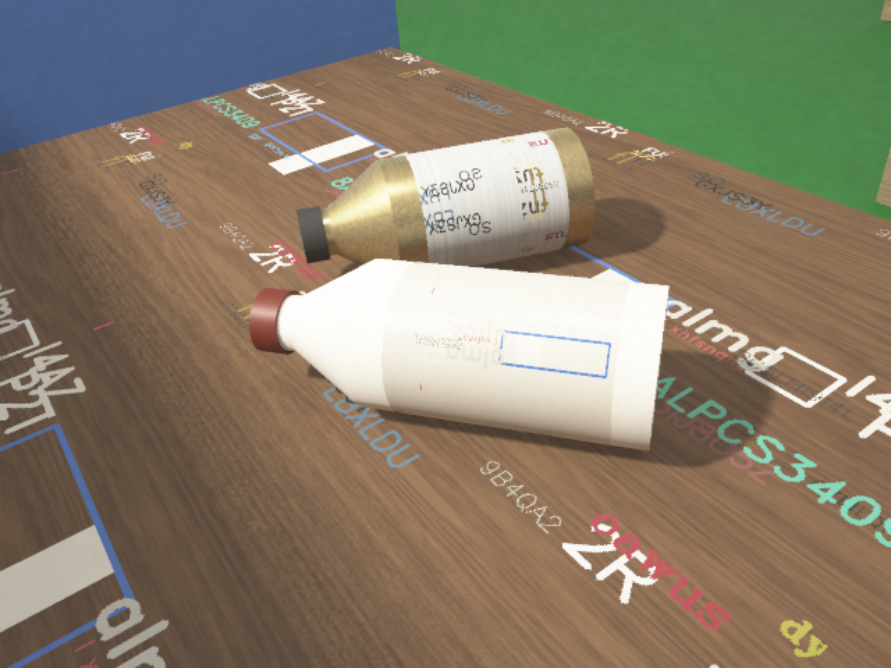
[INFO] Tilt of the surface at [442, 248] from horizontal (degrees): 82
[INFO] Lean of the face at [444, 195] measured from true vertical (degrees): 40
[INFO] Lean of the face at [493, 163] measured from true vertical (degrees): 64
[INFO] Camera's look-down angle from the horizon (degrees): 36
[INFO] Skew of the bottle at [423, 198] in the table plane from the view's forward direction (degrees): 80
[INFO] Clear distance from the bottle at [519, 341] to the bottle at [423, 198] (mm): 40
